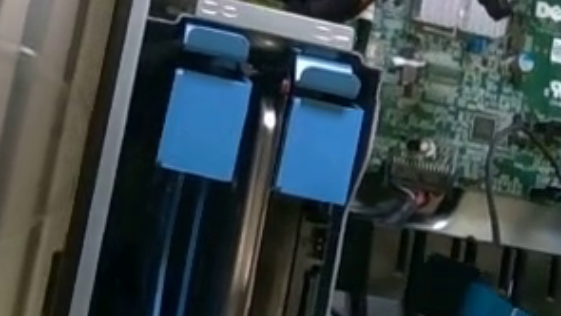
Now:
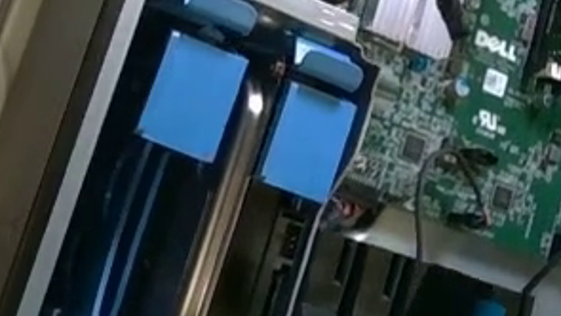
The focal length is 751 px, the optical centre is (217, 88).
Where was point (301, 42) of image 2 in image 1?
[301, 59]
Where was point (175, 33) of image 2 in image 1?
[179, 70]
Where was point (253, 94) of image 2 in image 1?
[267, 111]
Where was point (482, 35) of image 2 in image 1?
[542, 6]
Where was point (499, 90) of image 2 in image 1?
out of view
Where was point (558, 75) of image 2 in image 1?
out of view
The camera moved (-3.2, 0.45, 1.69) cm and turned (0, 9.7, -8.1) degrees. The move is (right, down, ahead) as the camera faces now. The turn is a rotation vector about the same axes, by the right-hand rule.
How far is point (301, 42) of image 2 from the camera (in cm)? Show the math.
Same point in image 1: (301, 59)
Lens distortion: small
With the camera's turn undone = (301, 59) rotated by (0, -9.7, 8.1) degrees = (177, 62)
Disparity in x = 177 - 301 = -124 px
Pixels from centre = 177 - 217 = -40 px
Depth = (focal length × move right - pixels from centre × move ahead) / disparity = (751 × (-3.2) - (-40) × 1.69) / (-124) = (-2403.2 - (-67.6)) / (-124) = -2335.6 / (-124) = 18.8 cm
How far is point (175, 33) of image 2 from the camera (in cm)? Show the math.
Same point in image 1: (179, 70)
Lens distortion: small
With the camera's turn undone = (179, 70) rotated by (0, -9.7, 8.1) degrees = (53, 55)
Disparity in x = 53 - 175 = -122 px
Pixels from centre = 53 - 217 = -164 px
Depth = (focal length × move right - pixels from centre × move ahead) / disparity = (751 × (-3.2) - (-164) × 1.69) / (-122) = (-2403.2 - (-277.16)) / (-122) = -2126.04 / (-122) = 17.4 cm
